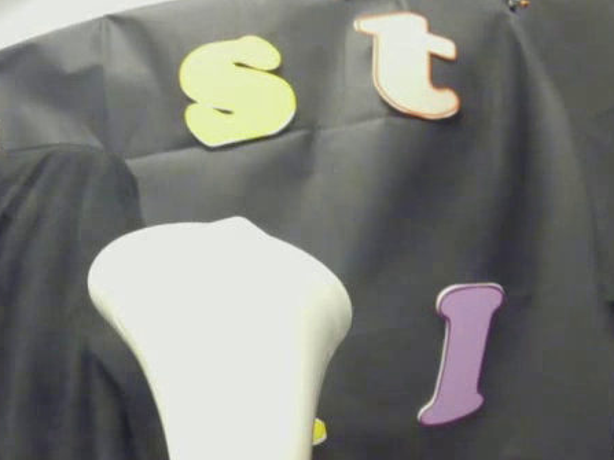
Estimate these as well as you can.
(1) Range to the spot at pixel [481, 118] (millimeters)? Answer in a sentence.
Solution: Seen from the camera, the spot at pixel [481, 118] lies at a depth of 792 millimeters.
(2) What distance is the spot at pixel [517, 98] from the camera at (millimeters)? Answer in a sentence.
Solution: From where the picture was taken, the spot at pixel [517, 98] is about 761 millimeters away.
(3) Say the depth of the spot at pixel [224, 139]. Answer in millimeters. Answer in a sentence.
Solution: From the viewpoint of this photo, the spot at pixel [224, 139] is 764 millimeters away.
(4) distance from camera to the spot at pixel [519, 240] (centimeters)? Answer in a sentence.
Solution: Seen from the camera, the spot at pixel [519, 240] lies at a depth of 78 centimeters.
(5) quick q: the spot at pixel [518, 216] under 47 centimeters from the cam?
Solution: nope
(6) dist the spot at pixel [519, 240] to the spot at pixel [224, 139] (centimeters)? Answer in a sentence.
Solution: The spot at pixel [224, 139] lies at a distance from the spot at pixel [519, 240] of about 58 centimeters.
